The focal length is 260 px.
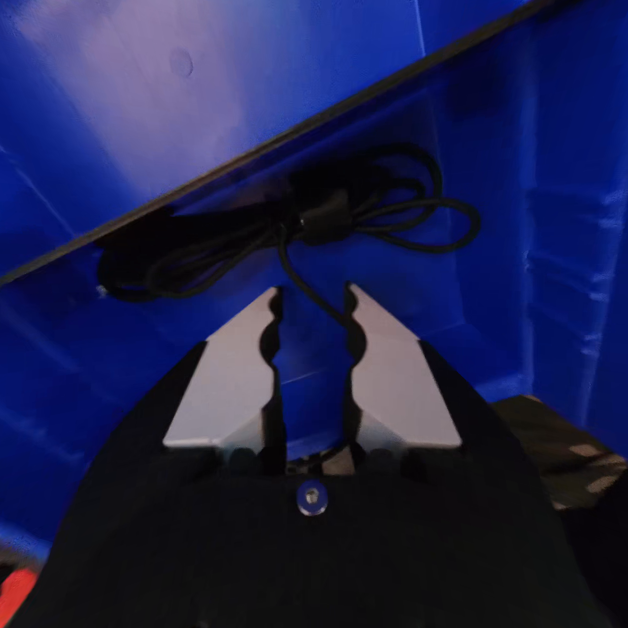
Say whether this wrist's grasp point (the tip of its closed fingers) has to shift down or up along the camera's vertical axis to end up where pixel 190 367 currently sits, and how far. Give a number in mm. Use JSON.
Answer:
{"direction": "down", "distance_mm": 32}

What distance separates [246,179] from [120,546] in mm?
132

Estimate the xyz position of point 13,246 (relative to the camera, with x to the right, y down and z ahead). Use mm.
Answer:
(-126, -28, 111)

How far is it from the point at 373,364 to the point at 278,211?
0.09m

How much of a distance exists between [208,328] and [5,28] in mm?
143

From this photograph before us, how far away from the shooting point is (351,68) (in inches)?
4.17

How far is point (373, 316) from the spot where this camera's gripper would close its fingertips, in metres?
0.05

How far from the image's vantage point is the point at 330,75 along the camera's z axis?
10.7cm

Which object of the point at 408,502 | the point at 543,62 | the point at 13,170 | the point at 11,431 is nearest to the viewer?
the point at 408,502

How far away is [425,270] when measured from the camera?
0.496 feet

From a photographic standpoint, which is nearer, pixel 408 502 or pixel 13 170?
pixel 408 502

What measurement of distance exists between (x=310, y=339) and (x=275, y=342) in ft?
0.23

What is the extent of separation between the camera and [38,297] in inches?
4.42

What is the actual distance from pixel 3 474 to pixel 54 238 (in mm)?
100

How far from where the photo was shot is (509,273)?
0.11 meters

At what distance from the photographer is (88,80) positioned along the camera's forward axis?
10.6 cm

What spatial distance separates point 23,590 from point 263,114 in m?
3.49

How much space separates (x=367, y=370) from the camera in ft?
0.27

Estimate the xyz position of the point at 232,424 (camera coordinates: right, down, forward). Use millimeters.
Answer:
(-20, 28, 66)

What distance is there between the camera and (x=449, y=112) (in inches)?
4.20

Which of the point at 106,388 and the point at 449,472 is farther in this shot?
the point at 106,388

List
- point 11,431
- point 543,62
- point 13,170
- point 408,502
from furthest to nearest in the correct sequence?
point 13,170, point 11,431, point 543,62, point 408,502

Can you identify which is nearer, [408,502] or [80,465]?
[408,502]

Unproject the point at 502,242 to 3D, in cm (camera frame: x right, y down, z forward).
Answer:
(7.9, -3.0, 11.0)

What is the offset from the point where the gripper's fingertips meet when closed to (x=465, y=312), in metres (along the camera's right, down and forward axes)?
(0.093, 0.015, 0.011)

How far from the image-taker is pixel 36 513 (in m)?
0.09

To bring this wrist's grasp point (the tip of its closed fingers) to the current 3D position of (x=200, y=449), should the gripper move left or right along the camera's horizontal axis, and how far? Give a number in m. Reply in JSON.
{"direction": "left", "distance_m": 0.026}
